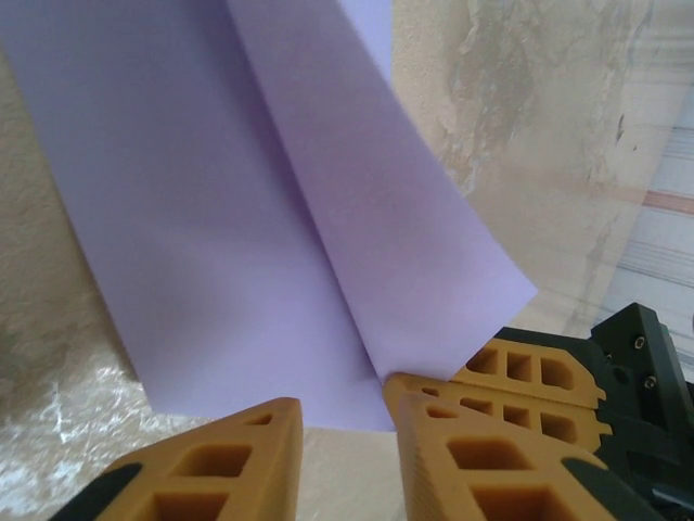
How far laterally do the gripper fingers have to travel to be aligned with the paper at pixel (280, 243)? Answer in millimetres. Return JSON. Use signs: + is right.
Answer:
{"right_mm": -18}
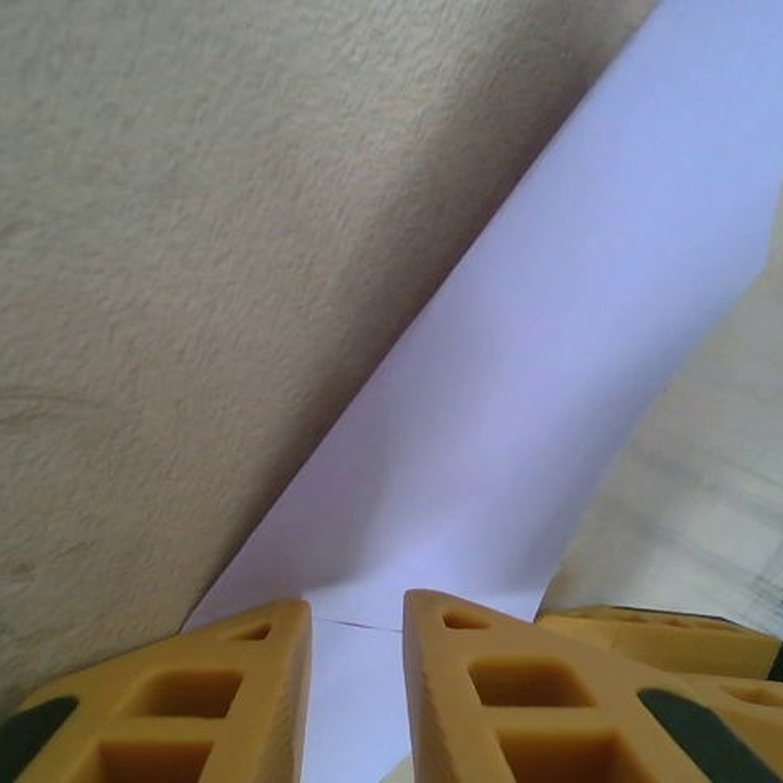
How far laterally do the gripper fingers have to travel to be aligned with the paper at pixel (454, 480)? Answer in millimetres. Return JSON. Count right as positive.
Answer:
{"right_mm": 18}
